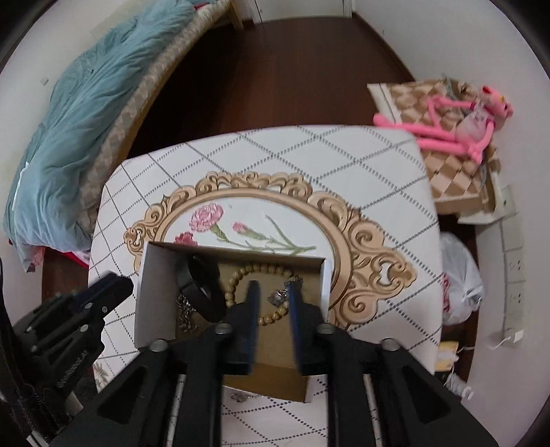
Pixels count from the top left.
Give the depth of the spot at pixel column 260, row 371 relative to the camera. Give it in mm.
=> 183 mm
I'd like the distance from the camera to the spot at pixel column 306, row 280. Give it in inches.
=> 8.5 in
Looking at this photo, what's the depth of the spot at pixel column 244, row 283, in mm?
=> 230 mm
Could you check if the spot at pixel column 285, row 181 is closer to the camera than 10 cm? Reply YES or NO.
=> NO
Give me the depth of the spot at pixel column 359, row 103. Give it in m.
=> 0.793 m
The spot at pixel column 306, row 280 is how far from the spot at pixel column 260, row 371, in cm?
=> 10.9 cm
